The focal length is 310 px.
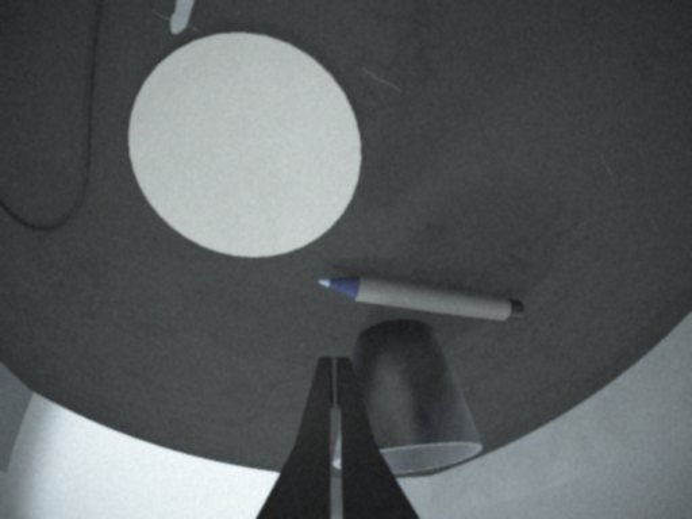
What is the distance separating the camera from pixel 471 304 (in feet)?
0.515

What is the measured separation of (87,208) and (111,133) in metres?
0.054

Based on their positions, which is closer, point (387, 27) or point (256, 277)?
point (387, 27)

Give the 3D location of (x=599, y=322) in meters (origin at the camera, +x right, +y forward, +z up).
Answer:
(0.218, 0.198, -0.054)

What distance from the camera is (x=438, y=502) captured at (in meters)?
0.618

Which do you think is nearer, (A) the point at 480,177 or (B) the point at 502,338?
(A) the point at 480,177

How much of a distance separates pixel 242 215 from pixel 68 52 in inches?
4.60

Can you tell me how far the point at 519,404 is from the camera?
12.27 inches

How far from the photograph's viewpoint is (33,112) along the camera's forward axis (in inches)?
3.31

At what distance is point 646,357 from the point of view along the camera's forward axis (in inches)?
10.51

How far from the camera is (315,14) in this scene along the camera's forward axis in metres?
0.078

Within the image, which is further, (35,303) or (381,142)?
(35,303)

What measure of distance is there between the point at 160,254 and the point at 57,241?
0.293 ft

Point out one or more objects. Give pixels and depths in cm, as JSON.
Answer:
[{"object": "cup", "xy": [411, 398], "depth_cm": 13.6}, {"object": "marker", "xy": [426, 298], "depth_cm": 15.3}, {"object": "coaster", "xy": [245, 145], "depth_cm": 10.6}]

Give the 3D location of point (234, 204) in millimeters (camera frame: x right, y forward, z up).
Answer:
(-48, 124, 23)

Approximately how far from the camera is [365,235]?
14.1 centimetres

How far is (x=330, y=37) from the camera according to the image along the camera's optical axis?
0.276ft

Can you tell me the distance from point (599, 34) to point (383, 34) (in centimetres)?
9.2
